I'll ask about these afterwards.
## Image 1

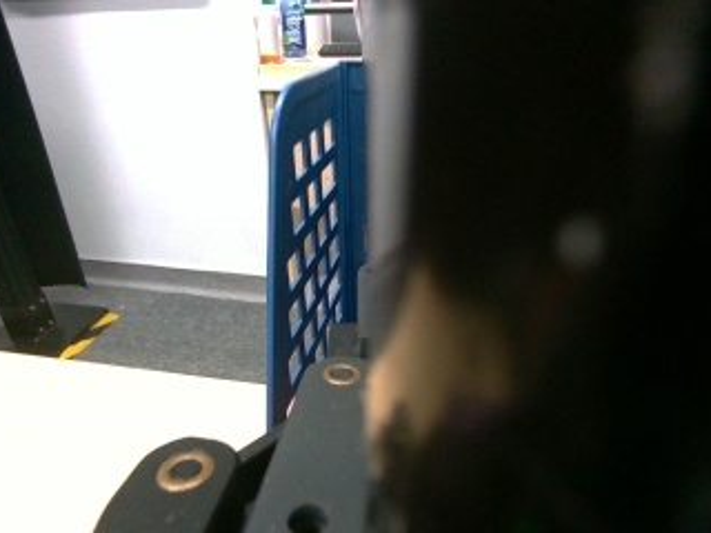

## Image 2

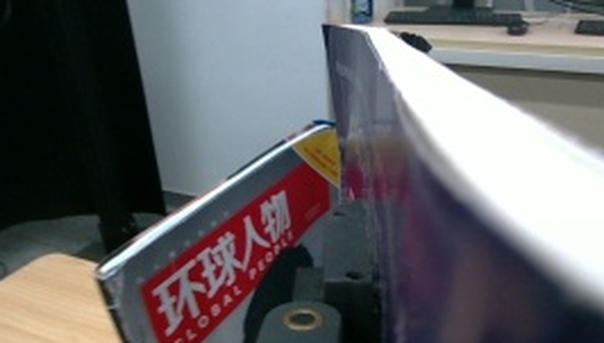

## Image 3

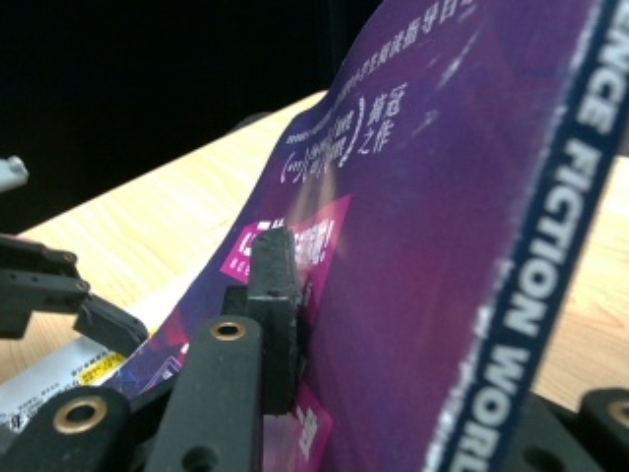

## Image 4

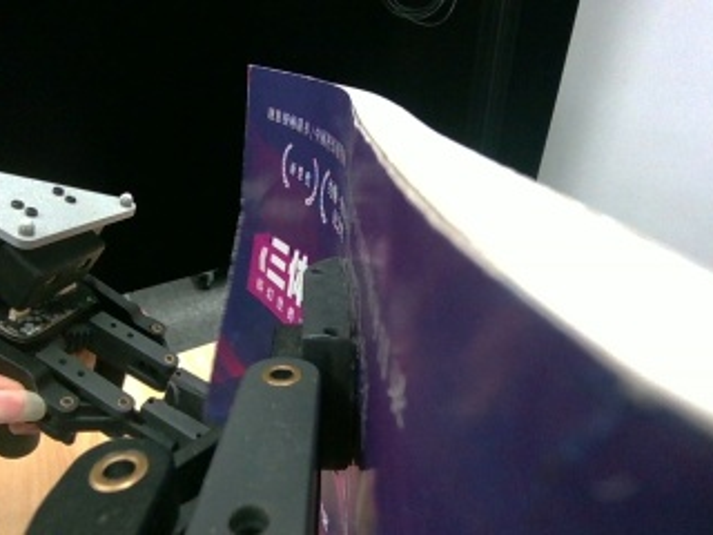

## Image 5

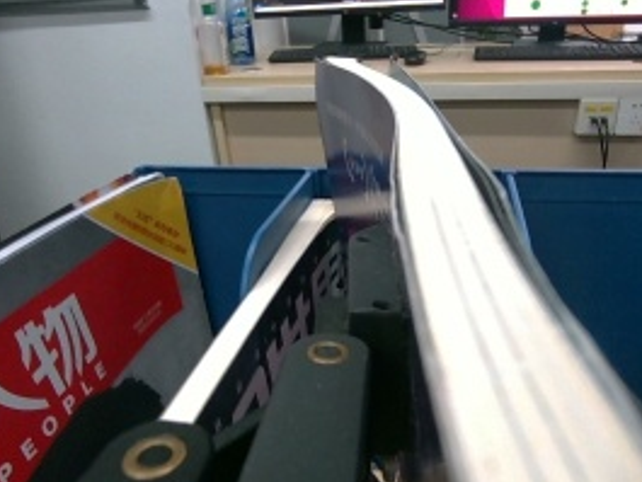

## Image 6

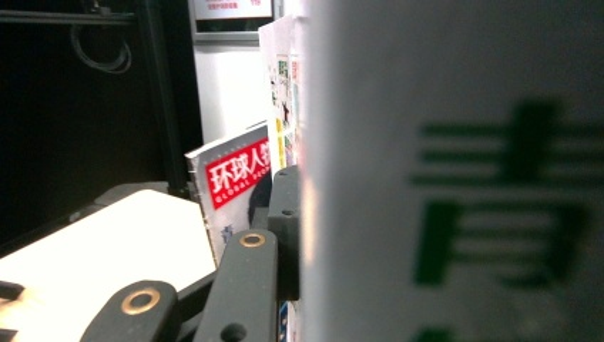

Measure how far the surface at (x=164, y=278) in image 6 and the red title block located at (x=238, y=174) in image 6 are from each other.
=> 0.30 m
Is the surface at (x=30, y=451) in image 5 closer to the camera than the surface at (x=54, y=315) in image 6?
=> Yes
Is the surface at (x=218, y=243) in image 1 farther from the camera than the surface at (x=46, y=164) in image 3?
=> Yes
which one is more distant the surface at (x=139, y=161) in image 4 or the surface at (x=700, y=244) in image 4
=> The surface at (x=700, y=244) in image 4
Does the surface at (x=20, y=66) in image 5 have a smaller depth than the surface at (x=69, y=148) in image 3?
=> No
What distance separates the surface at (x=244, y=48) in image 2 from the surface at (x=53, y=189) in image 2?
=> 0.84 m
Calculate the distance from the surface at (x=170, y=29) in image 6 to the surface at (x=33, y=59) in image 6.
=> 0.58 m
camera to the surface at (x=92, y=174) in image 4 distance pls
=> 1.12 m
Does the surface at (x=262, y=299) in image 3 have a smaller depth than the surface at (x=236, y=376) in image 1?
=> Yes
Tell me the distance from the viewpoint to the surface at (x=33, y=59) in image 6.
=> 1.27 m
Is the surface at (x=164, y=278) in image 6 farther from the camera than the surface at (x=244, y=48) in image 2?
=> No
